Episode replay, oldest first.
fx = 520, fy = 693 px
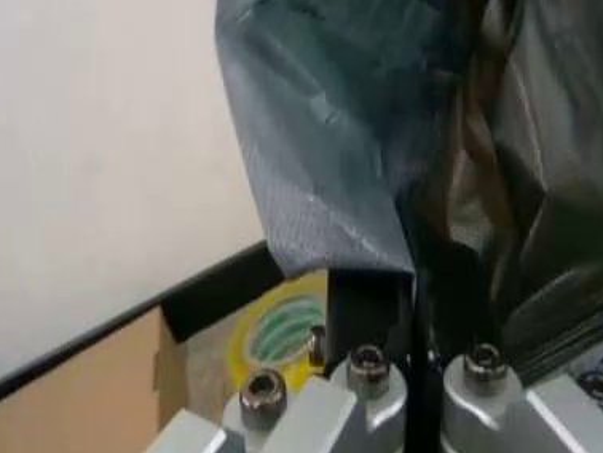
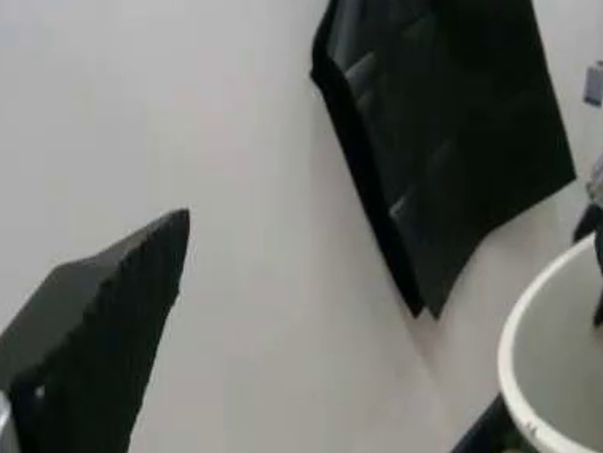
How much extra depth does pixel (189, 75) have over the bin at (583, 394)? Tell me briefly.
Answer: It's 13.5 cm farther away.
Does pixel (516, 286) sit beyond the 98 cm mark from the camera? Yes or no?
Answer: no
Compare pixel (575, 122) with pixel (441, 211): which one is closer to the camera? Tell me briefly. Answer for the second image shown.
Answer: Pixel (441, 211), by the look of it.
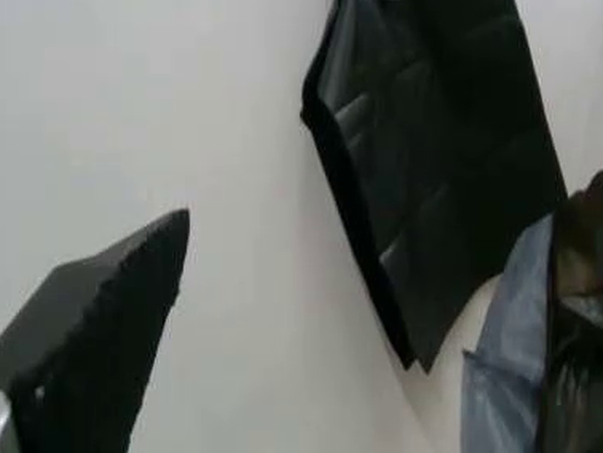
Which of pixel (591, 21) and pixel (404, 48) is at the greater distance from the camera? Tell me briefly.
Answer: Pixel (591, 21), it's more distant.
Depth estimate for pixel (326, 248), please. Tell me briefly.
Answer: Roughly 57.6 cm from the viewpoint.
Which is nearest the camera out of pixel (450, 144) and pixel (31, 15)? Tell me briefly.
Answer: It's pixel (31, 15).
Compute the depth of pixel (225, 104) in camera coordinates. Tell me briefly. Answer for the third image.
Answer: 53.6 cm, roughly.
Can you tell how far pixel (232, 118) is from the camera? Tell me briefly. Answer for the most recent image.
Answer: Maybe 53.8 cm.
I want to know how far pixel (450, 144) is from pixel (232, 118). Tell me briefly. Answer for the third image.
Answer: Straight line: 25.9 cm.
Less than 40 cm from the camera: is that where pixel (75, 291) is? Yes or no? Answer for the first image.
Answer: no
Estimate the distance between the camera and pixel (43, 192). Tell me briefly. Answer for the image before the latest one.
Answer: I'd estimate 47.1 cm.
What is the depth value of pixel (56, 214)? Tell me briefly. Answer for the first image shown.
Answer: About 64.9 cm.
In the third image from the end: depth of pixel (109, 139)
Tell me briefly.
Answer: 63.4 cm, roughly.
